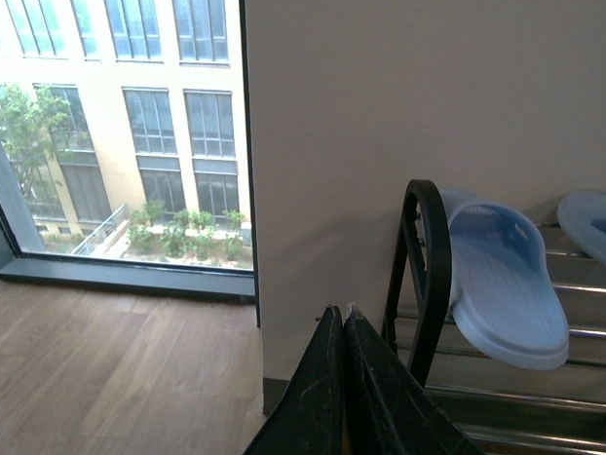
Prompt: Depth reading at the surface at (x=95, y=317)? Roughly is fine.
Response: about 100 cm

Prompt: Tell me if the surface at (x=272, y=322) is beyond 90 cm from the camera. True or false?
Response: false

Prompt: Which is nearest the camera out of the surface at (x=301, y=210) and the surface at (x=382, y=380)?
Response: the surface at (x=382, y=380)

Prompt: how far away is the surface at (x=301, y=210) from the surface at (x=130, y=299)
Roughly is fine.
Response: about 76 cm

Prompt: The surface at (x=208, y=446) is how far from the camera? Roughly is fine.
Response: about 72 cm

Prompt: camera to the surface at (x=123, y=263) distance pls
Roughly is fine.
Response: about 115 cm

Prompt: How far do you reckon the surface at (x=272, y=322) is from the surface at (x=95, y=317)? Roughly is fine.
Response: about 62 cm

